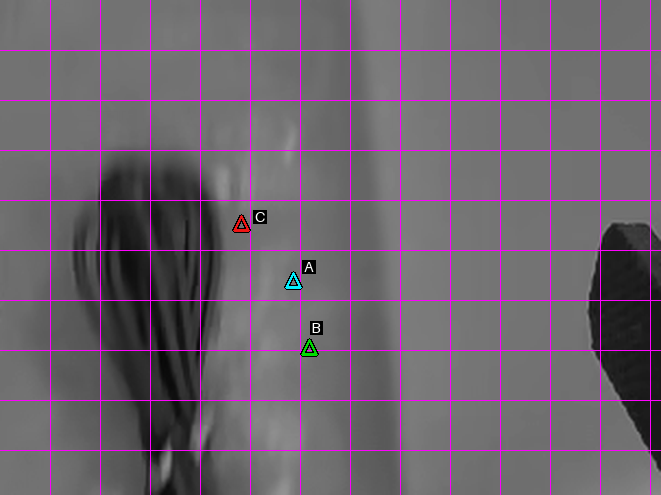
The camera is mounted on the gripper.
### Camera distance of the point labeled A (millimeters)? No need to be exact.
About 332 millimetres

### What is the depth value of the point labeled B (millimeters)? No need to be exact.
About 335 millimetres

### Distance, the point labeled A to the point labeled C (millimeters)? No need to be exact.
About 27 millimetres

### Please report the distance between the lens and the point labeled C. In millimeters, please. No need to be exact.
About 329 millimetres

